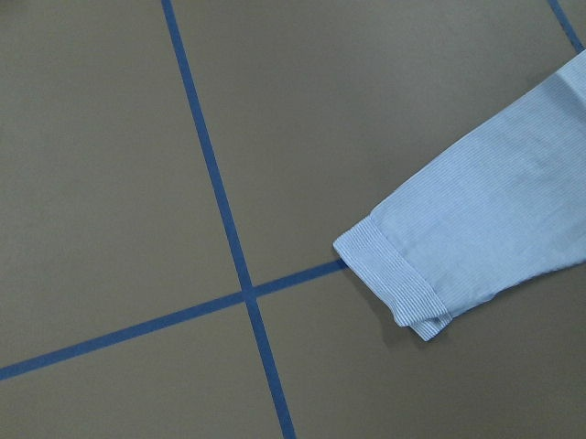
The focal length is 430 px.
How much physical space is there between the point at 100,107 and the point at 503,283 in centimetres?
41.1

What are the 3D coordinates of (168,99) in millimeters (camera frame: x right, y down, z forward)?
(-124, -122, 422)

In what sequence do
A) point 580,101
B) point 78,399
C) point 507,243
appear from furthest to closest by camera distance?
1. point 580,101
2. point 507,243
3. point 78,399

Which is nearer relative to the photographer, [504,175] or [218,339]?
[218,339]

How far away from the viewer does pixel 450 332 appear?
363 mm

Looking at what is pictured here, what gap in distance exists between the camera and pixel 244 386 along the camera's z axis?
35.4 centimetres

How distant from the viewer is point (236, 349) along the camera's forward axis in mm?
361

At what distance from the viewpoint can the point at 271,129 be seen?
41.3 centimetres

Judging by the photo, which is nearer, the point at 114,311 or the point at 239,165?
the point at 114,311

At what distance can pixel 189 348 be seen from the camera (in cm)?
36.2

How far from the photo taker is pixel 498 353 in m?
0.359

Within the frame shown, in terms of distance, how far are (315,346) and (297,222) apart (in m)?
0.110

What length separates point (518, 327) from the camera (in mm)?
364

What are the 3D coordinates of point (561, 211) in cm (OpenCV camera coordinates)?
(24.4, -0.9, 38.7)

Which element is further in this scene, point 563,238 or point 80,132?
point 80,132

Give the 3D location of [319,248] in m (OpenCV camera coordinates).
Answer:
(0.023, 0.024, 0.383)

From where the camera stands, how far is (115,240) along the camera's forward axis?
385 mm

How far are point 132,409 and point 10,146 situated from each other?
274 millimetres

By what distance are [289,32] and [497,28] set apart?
8.48 inches

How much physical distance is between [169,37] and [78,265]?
24.7 cm

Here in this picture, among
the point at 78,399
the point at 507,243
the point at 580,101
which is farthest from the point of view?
the point at 580,101

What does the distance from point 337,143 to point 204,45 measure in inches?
6.81

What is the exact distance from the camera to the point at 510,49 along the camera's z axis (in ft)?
1.421
